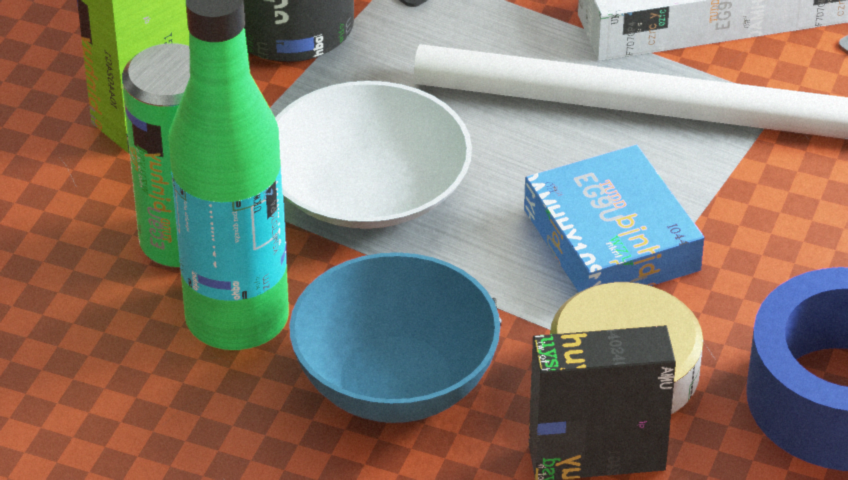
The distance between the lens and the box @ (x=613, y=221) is 5.0ft.
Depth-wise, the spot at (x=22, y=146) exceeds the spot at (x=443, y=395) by 0.7ft.
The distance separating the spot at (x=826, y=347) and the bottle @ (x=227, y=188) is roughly 1.2ft.
